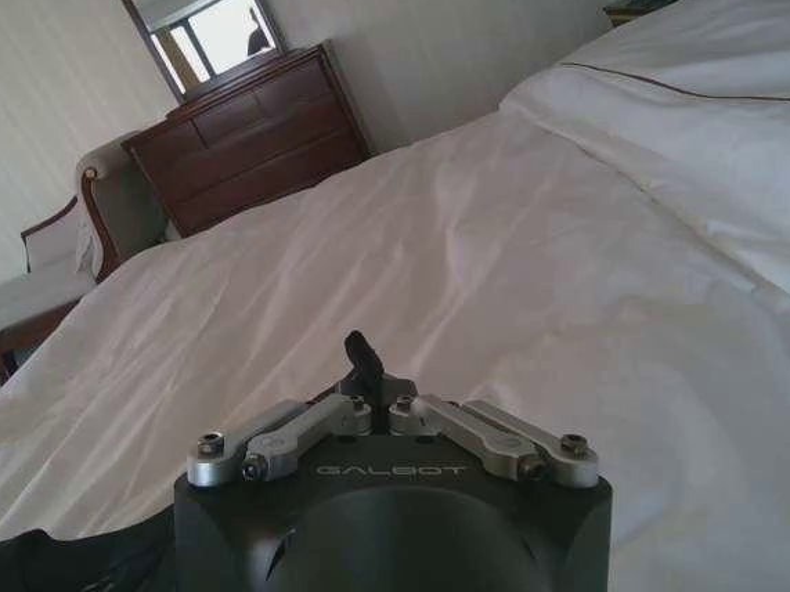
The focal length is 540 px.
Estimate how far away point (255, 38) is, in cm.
299.8
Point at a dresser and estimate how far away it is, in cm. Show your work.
Location: (274, 132)
Edges: (154, 189), (344, 97)
Apparent size = √((344 − 154)² + (189 − 97)²) = 211 px
True size ≈ 112.5 cm
Distance = focal length × true size / apparent size = 540 × 112.5 / 211 = 287.9 cm
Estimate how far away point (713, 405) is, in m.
0.351
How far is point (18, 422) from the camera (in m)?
0.819
